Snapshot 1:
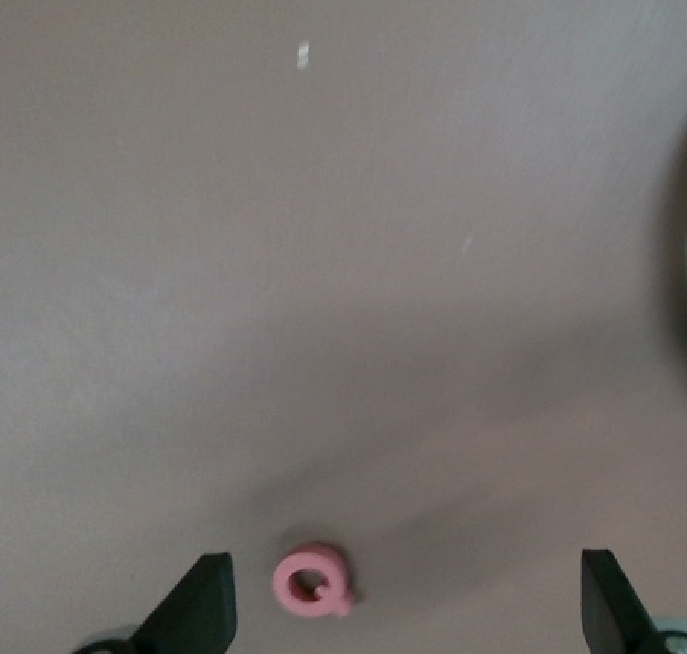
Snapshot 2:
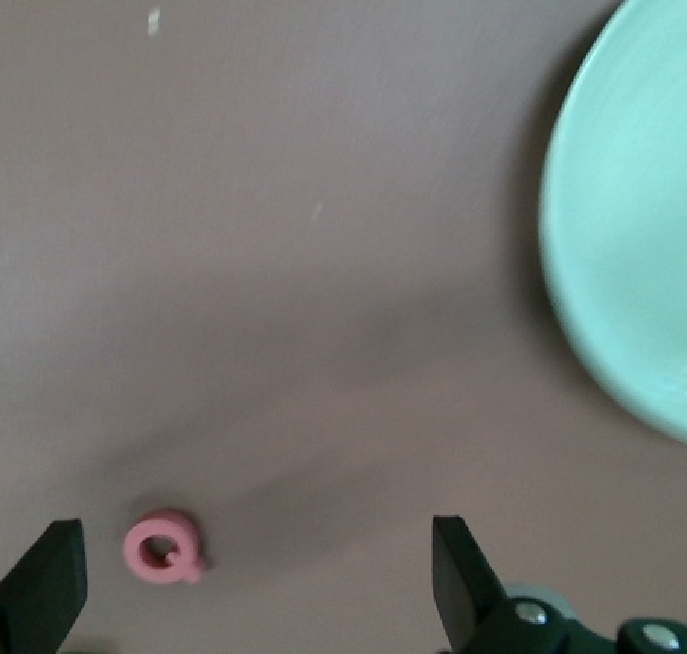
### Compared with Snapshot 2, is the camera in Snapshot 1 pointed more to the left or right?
Left.

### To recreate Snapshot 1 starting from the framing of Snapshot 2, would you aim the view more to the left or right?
Left.

